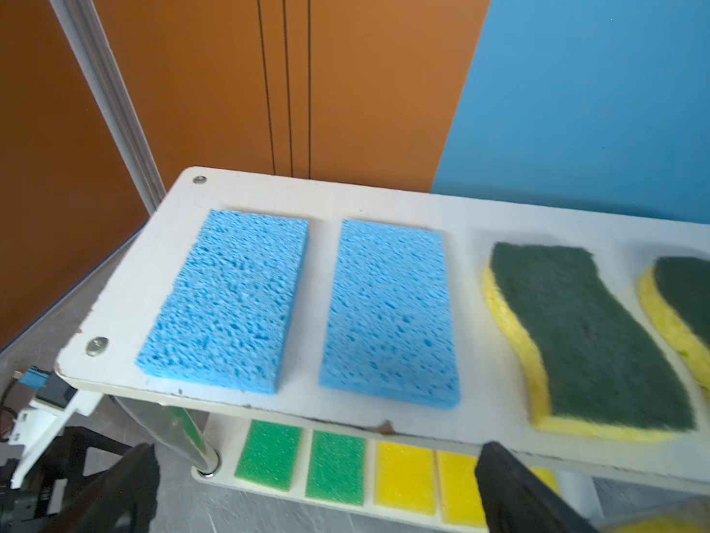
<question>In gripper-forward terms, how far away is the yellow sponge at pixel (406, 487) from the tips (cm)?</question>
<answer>17.5cm</answer>
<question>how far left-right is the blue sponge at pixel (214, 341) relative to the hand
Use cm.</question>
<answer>5.8cm to the left</answer>
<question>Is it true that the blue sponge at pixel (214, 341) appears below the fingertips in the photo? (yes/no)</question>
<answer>No</answer>
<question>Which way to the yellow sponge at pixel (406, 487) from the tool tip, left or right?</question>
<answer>Right</answer>
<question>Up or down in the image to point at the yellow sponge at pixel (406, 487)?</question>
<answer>Down</answer>
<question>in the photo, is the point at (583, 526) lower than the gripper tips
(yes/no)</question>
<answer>Yes</answer>
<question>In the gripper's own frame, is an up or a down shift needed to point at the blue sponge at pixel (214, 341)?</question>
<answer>Down</answer>
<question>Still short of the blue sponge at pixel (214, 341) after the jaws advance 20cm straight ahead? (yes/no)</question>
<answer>No</answer>
